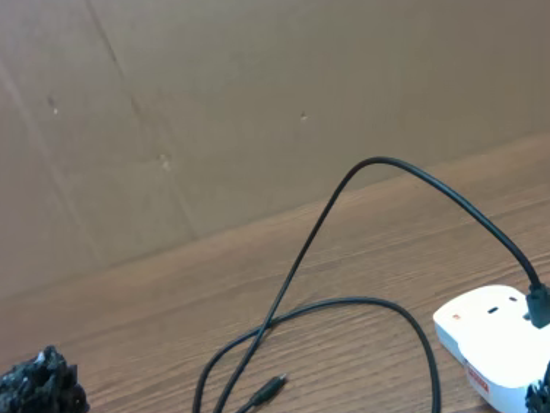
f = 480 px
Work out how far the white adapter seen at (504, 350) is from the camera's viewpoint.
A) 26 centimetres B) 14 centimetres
A

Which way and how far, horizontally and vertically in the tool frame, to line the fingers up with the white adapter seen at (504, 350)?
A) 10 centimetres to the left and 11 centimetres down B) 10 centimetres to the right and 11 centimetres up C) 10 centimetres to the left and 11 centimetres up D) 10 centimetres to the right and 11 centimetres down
D

